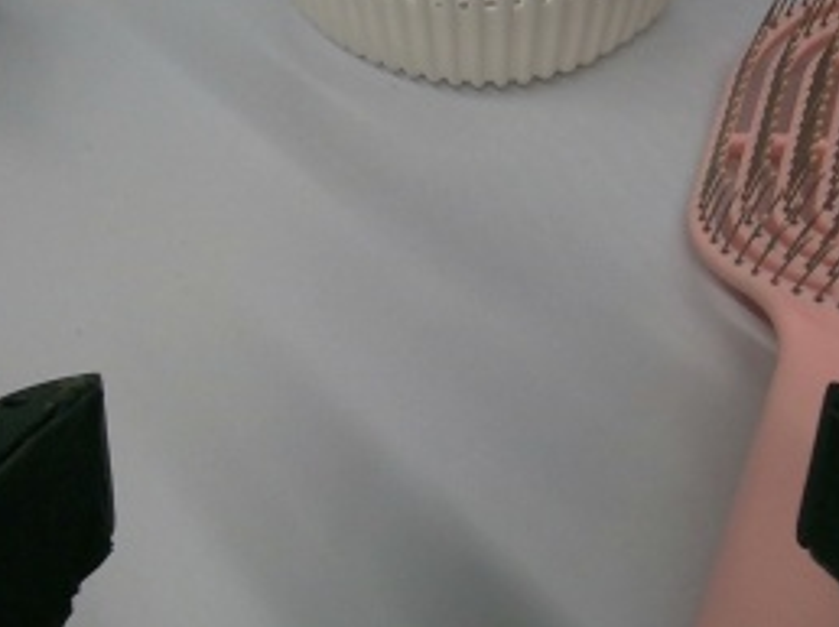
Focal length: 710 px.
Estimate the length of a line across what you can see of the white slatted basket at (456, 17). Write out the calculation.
Actual size ≈ 10.8 cm
Edge pixels: (313, 19), (652, 19)
Size in the image = 652 - 313 = 339 px
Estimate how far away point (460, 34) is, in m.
0.206
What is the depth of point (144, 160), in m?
0.229
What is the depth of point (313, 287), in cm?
19.7
